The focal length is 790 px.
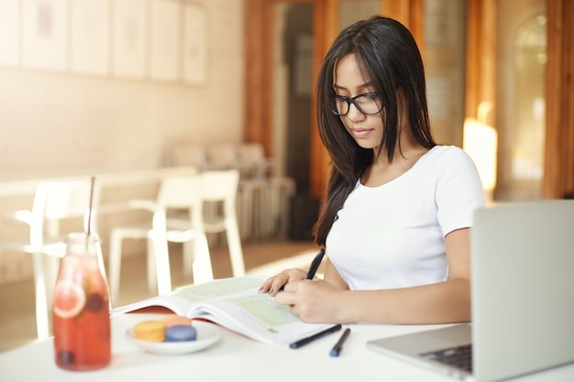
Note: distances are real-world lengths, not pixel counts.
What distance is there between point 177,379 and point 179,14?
6.68m

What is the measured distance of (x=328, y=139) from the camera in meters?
1.91

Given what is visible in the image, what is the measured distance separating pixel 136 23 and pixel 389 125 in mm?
5590

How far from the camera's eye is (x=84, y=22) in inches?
249

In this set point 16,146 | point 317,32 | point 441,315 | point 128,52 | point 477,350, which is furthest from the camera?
point 317,32

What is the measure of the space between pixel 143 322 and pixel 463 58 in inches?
258

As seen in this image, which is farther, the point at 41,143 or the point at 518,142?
the point at 518,142

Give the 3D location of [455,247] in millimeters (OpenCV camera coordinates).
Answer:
(341, 115, 1593)

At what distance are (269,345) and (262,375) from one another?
0.15 meters

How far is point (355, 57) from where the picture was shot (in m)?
1.70

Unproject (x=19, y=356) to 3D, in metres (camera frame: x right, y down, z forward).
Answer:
(-0.43, 0.27, 1.27)

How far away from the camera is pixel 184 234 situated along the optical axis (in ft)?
17.2

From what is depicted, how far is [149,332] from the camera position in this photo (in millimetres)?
1271

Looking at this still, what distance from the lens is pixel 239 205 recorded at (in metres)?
7.79

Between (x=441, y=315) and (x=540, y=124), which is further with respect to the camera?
(x=540, y=124)

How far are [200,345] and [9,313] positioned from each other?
3.81 m

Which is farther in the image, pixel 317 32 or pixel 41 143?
pixel 317 32

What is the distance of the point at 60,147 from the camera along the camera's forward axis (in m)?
6.17

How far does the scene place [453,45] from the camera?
7.47m

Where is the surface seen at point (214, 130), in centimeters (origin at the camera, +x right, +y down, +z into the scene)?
(-76, -63, 819)

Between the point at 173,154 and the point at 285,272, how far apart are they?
5.78 meters

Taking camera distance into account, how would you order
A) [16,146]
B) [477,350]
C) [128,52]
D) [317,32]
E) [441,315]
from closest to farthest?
[477,350]
[441,315]
[16,146]
[128,52]
[317,32]

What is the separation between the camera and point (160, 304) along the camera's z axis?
1528mm
